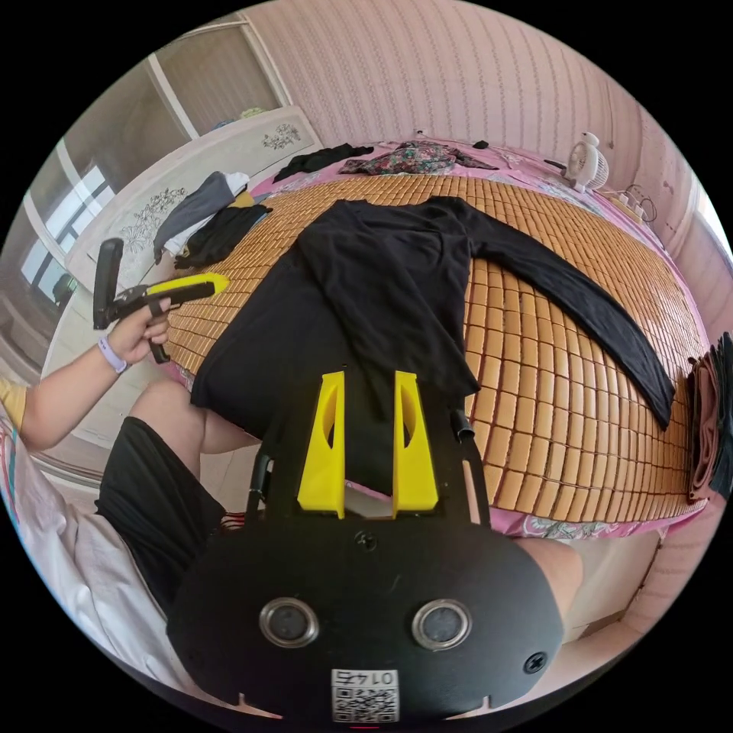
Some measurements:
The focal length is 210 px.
[request] Taking the spot at 414,257 as the reference, how far behind it is the spot at 334,224 in depth?
a. 194 millimeters b. 83 millimeters c. 127 millimeters d. 54 millimeters
[reply] b.
[request] Can you tell how far the spot at 529,346 is from the camera?
a. 209 millimeters b. 144 millimeters
[reply] a.
[request] Give the 3D distance separating the spot at 500,485 and the spot at 334,224.
a. 244 millimeters b. 58 millimeters c. 119 millimeters d. 502 millimeters
[reply] d.
[request] Is the camera more than 400 millimeters away from the spot at 500,485?
a. No b. Yes
[reply] a.
